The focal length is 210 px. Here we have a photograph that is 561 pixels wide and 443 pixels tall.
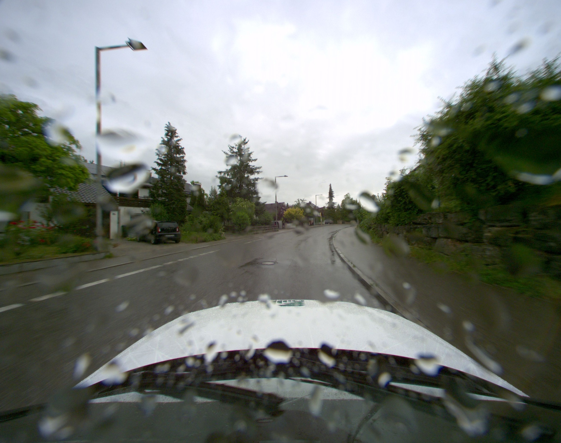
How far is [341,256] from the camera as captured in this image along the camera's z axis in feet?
28.4

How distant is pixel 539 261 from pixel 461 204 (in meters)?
2.88

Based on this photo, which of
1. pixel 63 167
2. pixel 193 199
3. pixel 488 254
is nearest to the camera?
pixel 488 254

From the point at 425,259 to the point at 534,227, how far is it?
105 inches

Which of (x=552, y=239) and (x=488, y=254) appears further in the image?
(x=488, y=254)

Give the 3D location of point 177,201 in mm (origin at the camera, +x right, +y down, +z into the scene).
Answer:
(-10164, -1741, 19941)

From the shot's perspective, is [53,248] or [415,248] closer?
[415,248]

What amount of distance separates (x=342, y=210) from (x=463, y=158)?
249 feet

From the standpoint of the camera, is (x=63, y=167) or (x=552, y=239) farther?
(x=63, y=167)

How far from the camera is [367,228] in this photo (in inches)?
649

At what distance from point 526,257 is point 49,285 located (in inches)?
397

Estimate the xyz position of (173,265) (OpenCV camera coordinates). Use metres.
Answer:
(-3.79, 1.51, 7.16)

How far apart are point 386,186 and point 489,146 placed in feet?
19.7

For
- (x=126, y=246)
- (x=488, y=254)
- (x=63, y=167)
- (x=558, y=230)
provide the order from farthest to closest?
(x=126, y=246) > (x=63, y=167) > (x=488, y=254) > (x=558, y=230)

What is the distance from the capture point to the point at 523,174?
5070 millimetres

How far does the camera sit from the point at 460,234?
230 inches

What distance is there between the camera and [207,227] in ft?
55.7

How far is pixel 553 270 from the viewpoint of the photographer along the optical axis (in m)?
3.58

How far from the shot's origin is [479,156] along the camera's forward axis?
5060 millimetres

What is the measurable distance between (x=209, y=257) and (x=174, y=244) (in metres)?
5.22

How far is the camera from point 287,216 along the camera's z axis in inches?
1793

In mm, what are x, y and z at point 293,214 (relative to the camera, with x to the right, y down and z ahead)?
(2011, -1199, 44726)

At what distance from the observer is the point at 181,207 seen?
20.0m
